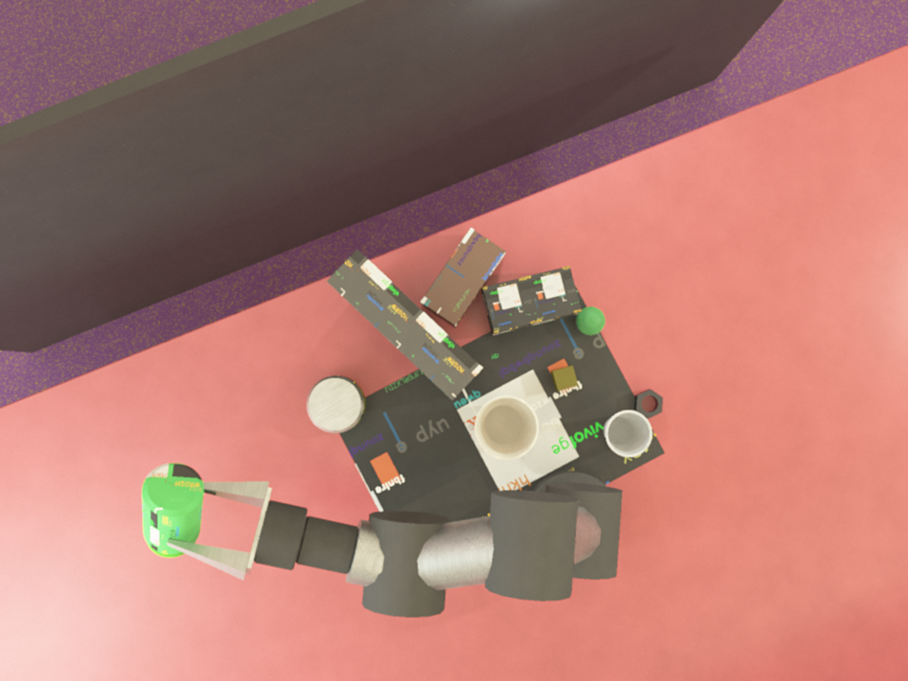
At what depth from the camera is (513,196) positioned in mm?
2240

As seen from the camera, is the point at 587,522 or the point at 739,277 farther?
the point at 739,277

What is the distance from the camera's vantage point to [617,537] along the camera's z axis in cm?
125.1

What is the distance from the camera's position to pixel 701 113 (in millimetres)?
2248

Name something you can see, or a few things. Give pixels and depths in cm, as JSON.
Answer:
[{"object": "cup", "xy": [628, 433], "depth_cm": 139.7}, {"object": "nut", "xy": [657, 403], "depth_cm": 138.6}]

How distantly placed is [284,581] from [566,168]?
1266 mm

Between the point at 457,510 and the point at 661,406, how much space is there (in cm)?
34.3

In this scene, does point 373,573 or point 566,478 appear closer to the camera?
point 373,573

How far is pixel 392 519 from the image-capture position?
1163 millimetres

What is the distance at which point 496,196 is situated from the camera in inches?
88.18

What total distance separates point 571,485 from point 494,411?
0.580ft

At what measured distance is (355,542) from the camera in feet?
3.801

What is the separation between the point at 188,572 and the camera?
1.393 meters

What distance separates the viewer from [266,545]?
1.131 m

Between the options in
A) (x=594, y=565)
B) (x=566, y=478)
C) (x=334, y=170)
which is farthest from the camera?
(x=334, y=170)

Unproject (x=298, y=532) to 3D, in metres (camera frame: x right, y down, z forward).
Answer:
(-0.191, 0.235, 1.138)

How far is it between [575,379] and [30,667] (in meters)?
0.919

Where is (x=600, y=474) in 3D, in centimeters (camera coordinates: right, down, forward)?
(22.0, 20.2, 139.9)
